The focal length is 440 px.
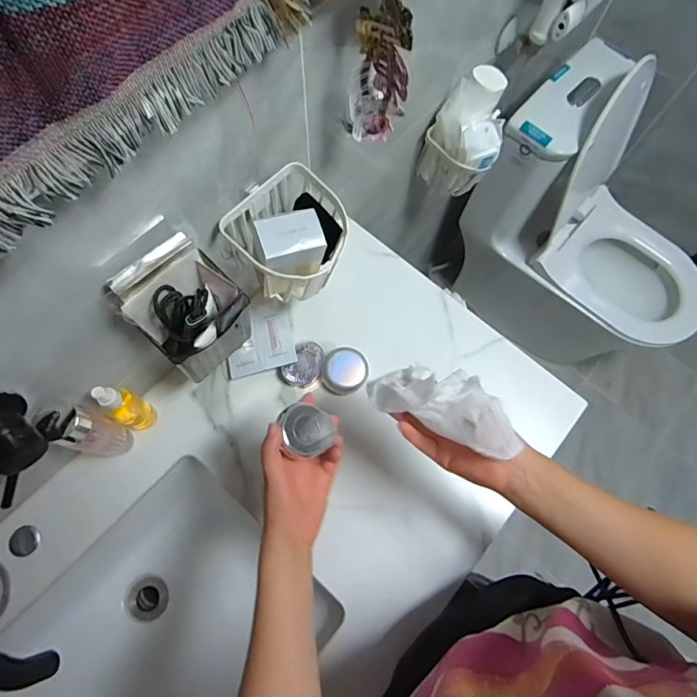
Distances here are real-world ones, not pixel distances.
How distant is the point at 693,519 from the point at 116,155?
169.6cm

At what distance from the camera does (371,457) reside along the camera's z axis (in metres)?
0.587

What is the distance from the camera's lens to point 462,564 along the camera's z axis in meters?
0.544

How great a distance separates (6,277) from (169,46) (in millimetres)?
207

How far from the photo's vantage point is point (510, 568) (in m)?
1.161

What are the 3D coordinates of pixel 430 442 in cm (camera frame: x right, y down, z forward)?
(8.4, 9.7, 45.2)

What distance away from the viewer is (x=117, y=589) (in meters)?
0.598

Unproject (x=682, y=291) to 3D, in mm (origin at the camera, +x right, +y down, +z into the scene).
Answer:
(934, -160, 1233)

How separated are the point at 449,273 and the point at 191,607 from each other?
3.913ft

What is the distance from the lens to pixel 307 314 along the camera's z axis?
26.82 inches

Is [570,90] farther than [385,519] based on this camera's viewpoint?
Yes

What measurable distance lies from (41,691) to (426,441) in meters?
0.517

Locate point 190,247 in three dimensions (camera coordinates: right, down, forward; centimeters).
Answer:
(-15.7, -10.0, 43.7)

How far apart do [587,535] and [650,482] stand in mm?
1241

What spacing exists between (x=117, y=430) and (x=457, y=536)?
0.438 metres

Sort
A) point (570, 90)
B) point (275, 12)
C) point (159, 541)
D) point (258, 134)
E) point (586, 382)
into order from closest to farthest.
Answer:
point (275, 12), point (258, 134), point (159, 541), point (570, 90), point (586, 382)

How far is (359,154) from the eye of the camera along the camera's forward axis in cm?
76.6

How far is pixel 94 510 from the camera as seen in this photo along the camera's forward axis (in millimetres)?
548

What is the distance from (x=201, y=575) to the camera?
0.630 meters

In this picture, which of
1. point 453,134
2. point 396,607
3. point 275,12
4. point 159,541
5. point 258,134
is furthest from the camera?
point 453,134

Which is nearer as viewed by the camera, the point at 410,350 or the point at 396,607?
the point at 396,607

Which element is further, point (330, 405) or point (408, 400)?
point (330, 405)

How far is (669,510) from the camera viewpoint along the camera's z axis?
4.399 ft
